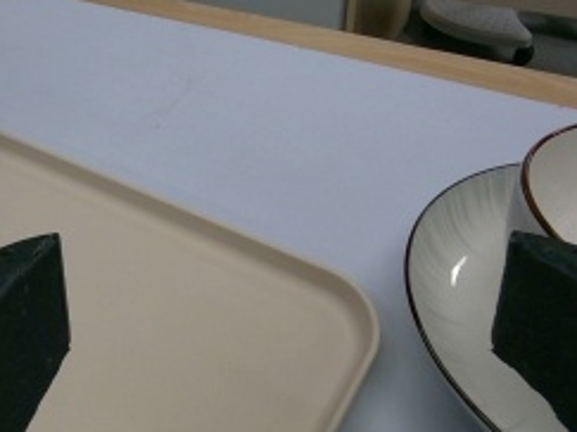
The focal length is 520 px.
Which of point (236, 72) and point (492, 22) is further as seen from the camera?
point (492, 22)

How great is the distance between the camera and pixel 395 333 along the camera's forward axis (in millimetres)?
223

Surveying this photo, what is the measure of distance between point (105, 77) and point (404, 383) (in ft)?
1.059

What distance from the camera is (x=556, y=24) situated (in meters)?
1.948

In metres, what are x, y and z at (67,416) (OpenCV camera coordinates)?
(-0.083, 0.076, 0.185)

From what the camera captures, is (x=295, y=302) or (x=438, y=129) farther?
(x=438, y=129)

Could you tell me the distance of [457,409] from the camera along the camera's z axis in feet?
0.649

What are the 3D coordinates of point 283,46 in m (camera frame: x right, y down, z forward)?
(-0.005, -0.145, 0.446)

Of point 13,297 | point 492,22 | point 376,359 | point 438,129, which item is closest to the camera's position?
point 13,297

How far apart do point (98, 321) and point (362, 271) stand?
12.4 centimetres

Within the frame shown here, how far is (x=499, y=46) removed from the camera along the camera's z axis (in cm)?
173.4

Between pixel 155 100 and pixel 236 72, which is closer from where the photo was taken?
pixel 155 100

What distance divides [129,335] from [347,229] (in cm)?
12.2

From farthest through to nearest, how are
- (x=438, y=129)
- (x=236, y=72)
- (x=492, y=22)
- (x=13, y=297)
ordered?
(x=492, y=22) > (x=236, y=72) > (x=438, y=129) > (x=13, y=297)

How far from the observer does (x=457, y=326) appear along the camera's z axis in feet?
0.702

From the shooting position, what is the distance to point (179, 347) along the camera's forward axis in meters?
0.211

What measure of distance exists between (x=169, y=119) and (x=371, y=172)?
5.62 inches

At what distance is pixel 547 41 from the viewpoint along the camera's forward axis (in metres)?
1.849

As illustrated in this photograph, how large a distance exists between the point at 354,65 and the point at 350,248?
0.684 feet

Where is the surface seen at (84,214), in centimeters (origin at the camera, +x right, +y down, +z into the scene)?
(-11.1, -0.1, 27.2)

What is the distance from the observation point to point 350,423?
0.192 metres

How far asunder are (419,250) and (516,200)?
0.045 m

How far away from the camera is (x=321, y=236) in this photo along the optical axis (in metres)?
0.267
